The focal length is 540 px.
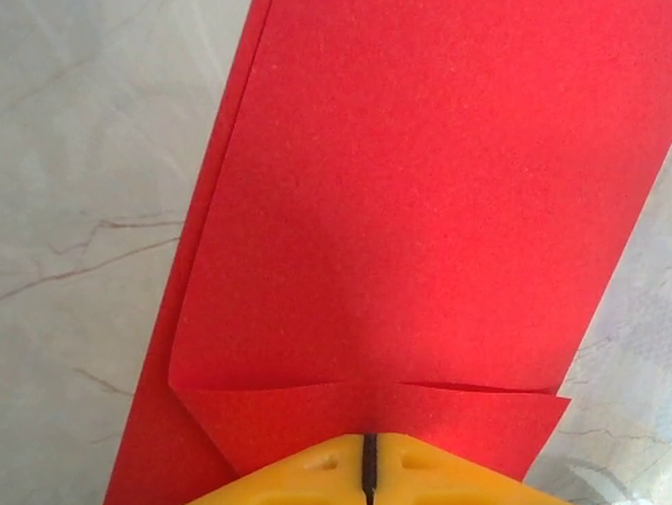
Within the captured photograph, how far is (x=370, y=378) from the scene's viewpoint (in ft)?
0.287

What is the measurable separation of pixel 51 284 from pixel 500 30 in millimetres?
68

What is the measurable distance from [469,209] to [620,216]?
1.92 inches

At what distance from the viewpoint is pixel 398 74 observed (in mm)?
71

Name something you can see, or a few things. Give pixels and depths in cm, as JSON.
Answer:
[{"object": "paper", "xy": [455, 176], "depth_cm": 8.3}]

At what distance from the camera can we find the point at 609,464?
6.42 inches

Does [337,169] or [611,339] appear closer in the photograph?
[337,169]

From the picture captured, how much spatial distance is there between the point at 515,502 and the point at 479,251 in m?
0.042

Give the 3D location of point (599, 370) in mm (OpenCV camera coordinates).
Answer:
(69, 31, 136)

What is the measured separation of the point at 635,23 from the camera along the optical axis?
95mm

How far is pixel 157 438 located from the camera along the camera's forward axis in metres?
0.069

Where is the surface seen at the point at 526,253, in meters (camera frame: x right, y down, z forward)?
(0.036, 0.000, 0.100)

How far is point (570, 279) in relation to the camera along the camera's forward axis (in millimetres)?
111

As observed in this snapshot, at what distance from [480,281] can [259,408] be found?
0.045 metres

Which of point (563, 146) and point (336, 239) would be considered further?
point (563, 146)

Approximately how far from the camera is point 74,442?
6.3 centimetres

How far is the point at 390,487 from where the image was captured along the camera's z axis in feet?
0.228
